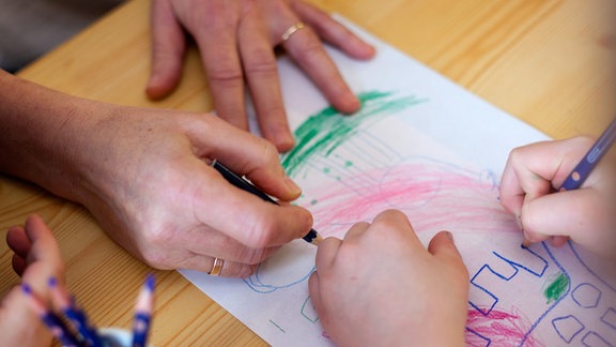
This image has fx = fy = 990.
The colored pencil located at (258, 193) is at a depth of 63.4 cm.
